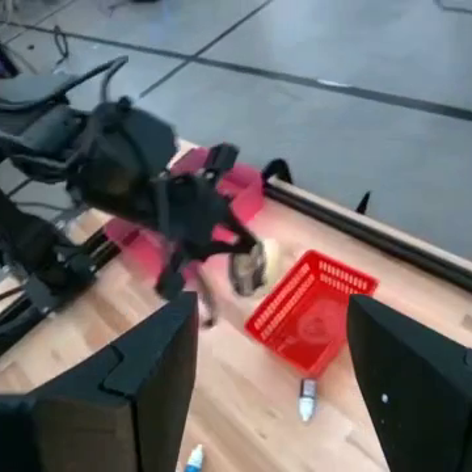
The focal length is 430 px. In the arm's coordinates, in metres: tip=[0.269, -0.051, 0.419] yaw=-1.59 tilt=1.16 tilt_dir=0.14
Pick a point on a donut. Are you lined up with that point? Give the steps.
Donut: at (253, 266)
Going straight down, the gripper lands: below the picture
Gap right in the picture ≈ -0.087 m
Gap up in the picture ≈ 0.272 m
Picture right, in the arm's axes = (cos(yaw), sin(yaw)) = (cos(-1.59), sin(-1.59)) = (-0.019, -1.000)
Picture up, in the arm's axes = (-sin(yaw), cos(yaw)) = (1.000, -0.019)
Move = gap right × picture right + gap up × picture up = -0.087 × (-0.019, -1.000) + 0.272 × (1.000, -0.019) = (0.274, 0.082) m
New position = tip + move = (0.269, -0.051) + (0.274, 0.082) = (0.543, 0.031) m
Length of the move = √(0.274² + 0.082²) = 0.286 m
Lined up (within 0.02 m)? 0.286 ≥ 0.02, so no
